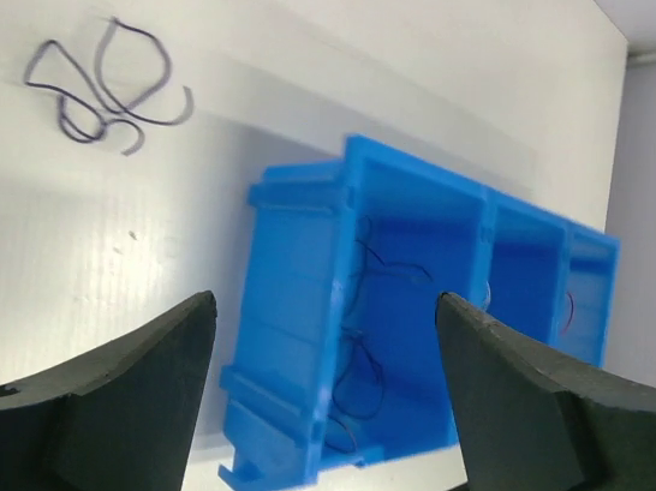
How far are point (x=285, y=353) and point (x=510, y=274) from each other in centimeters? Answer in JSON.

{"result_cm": 29.7}

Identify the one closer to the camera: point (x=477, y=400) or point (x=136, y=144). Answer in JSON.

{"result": "point (x=477, y=400)"}

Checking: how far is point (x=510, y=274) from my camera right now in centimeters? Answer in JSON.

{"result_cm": 49.6}

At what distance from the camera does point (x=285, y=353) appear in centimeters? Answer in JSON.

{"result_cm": 30.0}

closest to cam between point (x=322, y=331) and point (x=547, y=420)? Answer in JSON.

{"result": "point (x=547, y=420)"}

